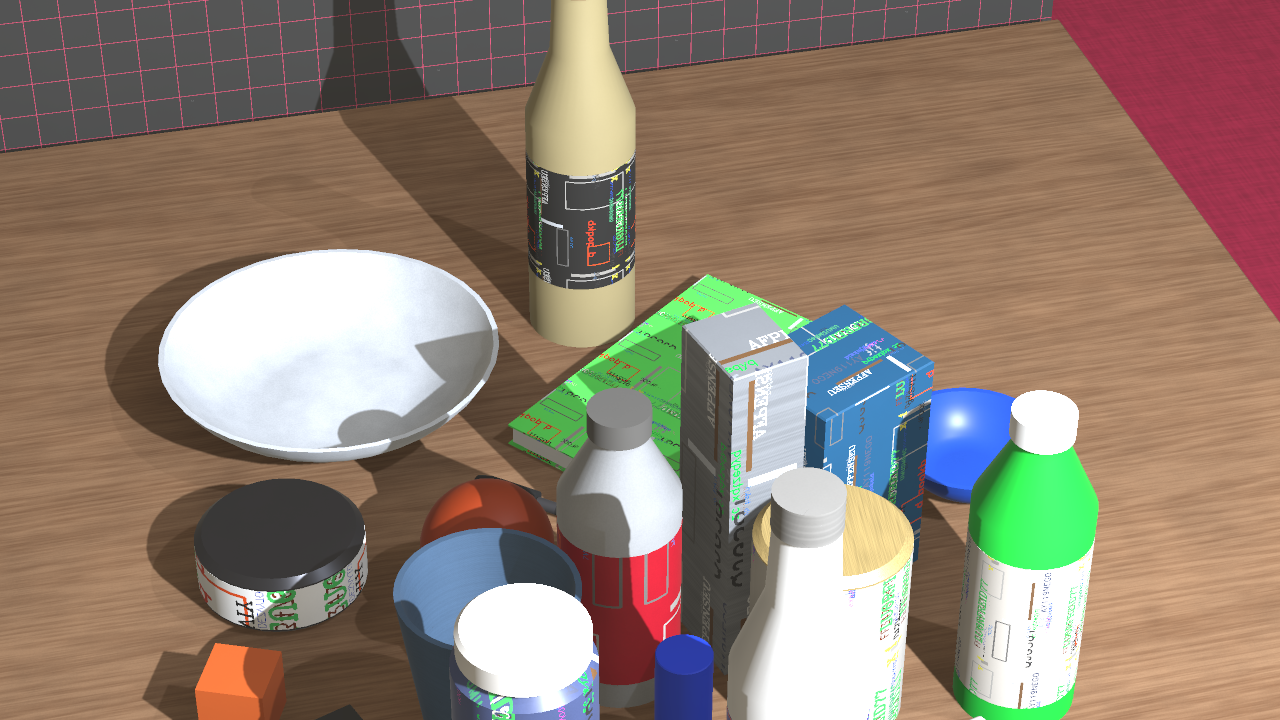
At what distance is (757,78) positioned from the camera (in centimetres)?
179.9

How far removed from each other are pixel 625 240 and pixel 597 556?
301 mm

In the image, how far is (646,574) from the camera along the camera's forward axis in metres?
1.289

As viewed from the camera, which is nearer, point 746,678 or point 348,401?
point 746,678

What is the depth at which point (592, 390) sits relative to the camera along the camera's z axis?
1.514m

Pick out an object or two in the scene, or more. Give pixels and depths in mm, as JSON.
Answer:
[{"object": "can", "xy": [281, 555], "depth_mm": 1371}]

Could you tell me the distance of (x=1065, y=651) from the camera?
130.2 centimetres

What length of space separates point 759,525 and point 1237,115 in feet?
7.352

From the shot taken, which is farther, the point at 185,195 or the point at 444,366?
the point at 185,195

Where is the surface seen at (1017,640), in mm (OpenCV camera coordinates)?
(175, 130, 1290)

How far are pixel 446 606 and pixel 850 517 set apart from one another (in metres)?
0.194

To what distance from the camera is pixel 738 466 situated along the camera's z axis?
4.190ft

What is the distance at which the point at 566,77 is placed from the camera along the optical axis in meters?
1.475

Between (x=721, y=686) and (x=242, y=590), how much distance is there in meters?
0.238

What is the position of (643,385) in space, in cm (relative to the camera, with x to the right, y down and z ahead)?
(0.2, 1.4, 151.7)

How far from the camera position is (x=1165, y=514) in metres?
1.453

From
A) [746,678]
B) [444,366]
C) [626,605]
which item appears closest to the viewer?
[746,678]

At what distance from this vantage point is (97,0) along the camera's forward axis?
5.647ft
